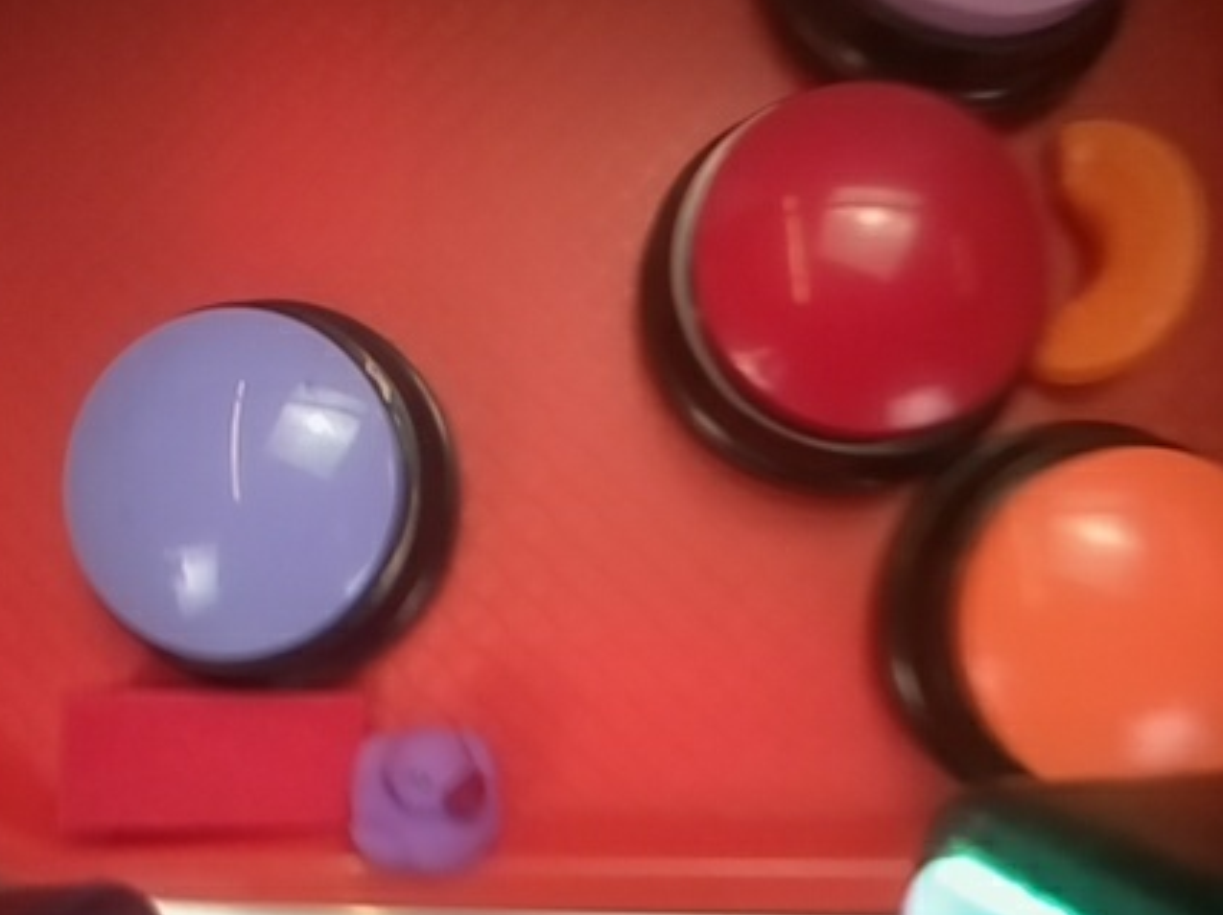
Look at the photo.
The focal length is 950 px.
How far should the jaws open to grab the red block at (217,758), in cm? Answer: Roughly 3 cm.
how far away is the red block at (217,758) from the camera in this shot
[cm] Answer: Roughly 19 cm.
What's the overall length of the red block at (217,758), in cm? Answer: Roughly 6 cm.
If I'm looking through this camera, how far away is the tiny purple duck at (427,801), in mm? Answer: Roughly 187 mm.
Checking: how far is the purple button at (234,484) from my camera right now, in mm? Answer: Roughly 182 mm.
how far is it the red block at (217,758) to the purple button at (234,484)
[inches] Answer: Roughly 2 in.
